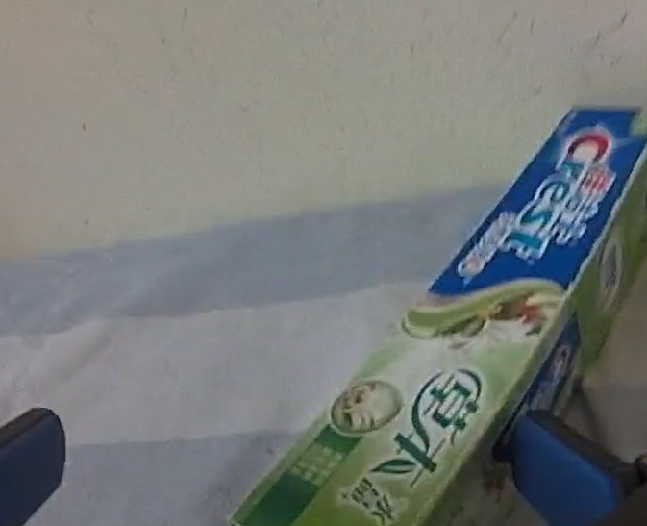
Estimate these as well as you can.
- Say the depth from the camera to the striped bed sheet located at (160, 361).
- Close to 9.7 inches.
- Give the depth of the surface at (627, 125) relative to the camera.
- 9.3 inches or so.
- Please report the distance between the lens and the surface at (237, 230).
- 11.9 inches from the camera.
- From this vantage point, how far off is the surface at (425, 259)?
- Somewhere near 10.1 inches.
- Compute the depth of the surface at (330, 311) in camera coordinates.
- About 9.7 inches.
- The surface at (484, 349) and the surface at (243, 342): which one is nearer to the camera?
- The surface at (484, 349) is nearer the lens.
